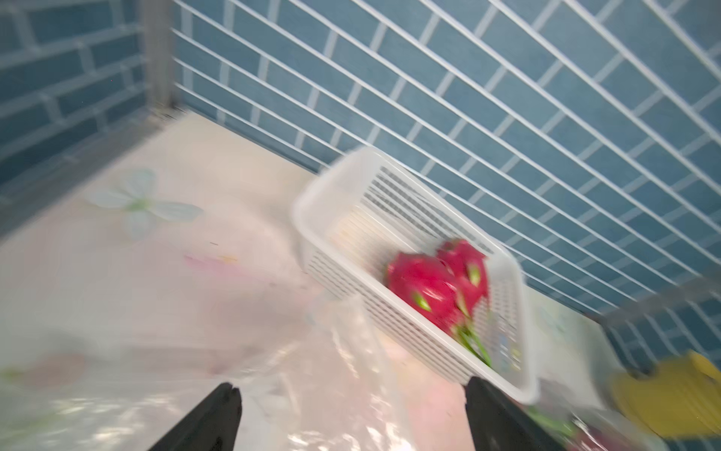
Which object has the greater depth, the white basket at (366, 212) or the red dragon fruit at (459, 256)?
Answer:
Farther: the white basket
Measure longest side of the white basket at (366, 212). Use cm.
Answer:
Approximately 36.1 centimeters.
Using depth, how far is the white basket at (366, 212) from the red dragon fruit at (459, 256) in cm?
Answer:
It's about 19.2 centimeters.
